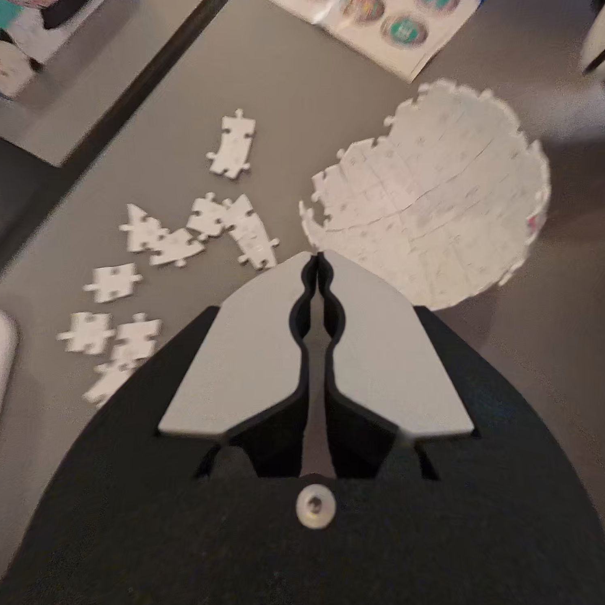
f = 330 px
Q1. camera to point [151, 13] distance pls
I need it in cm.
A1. 31.6 cm

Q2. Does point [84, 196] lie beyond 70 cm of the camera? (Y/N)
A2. N

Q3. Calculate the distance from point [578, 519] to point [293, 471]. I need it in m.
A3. 0.203 m

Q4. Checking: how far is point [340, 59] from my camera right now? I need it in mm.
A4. 292 mm

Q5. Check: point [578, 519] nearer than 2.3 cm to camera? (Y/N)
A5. N

